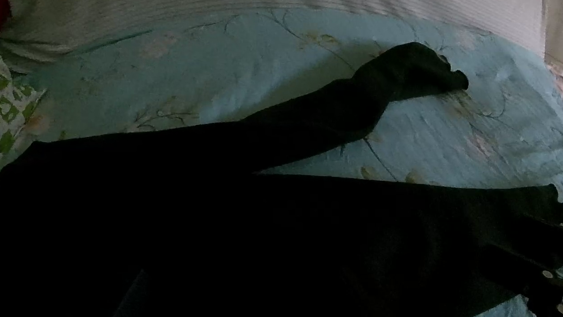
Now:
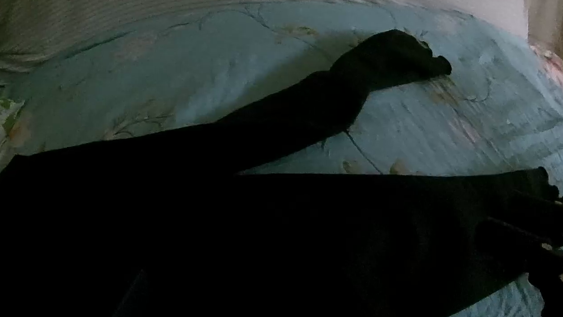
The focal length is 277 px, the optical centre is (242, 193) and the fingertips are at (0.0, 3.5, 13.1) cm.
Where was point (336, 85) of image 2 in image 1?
[356, 94]
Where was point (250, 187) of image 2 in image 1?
[261, 188]
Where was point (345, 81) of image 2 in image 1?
[365, 90]
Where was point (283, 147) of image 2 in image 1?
[301, 150]
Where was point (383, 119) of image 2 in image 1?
[401, 129]
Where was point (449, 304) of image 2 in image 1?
[457, 311]
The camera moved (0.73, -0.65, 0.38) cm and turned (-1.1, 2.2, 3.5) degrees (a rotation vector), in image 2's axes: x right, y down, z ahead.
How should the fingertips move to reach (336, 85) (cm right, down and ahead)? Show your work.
Same point in image 1: (356, 94)
Lens distortion: too large to triangulate
Estimated depth ≈ 26.4 cm
Right of the camera ≈ 10.0 cm
Down from the camera ≈ -11.4 cm
Offset = (right, down, depth) - fingertips = (10.0, -11.4, 26.4) - (0.0, 3.5, 13.1) = (10.0, -14.9, 13.3) cm
Between the fingers? no
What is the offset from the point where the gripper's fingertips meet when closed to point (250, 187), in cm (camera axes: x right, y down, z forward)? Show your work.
Same point in image 1: (261, 188)
Lens distortion: small
Without the rotation = (261, 188) rotated by (1.1, -2.2, -3.5) degrees = (250, 182)
Disparity in y = 182 - 187 = -5 px, too small to triangulate
Estimated depth ≈ 21.6 cm
Right of the camera = (x - centre x) * depth / focal length = (250 - 242) * 21.6 / 277 = 0.6 cm
Down from the camera = (y - centre y) * depth / focal length = (187 - 193) * 21.6 / 277 = -0.5 cm
Offset = (right, down, depth) - fingertips = (0.6, -0.5, 21.6) - (0.0, 3.5, 13.1) = (0.6, -4.0, 8.5) cm
Between the fingers? no
